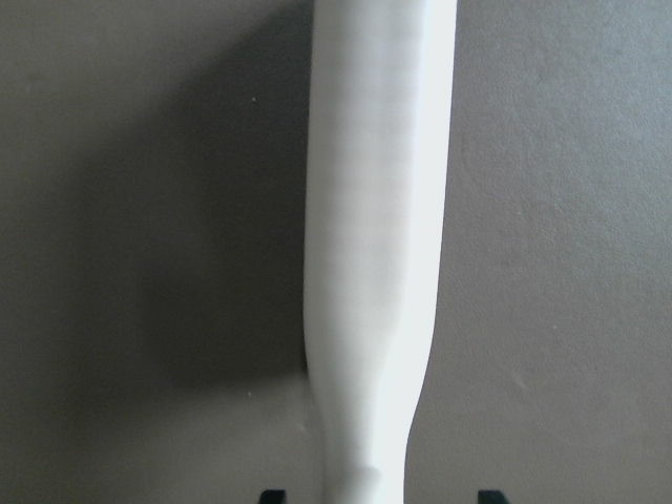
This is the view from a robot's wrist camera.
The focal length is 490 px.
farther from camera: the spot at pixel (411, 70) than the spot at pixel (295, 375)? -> No.
